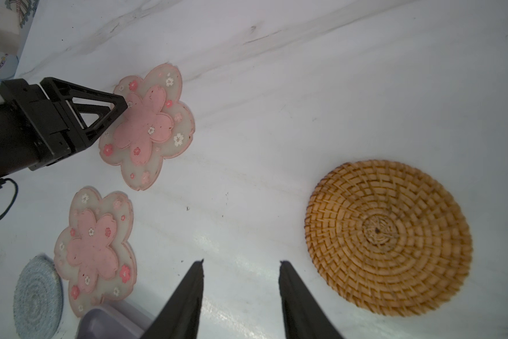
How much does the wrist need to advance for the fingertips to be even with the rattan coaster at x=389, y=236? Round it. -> 5 cm.
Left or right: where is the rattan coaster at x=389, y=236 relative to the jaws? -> Right.
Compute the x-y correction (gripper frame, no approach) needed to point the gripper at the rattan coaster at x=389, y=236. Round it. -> Right by 11 cm and down by 2 cm.
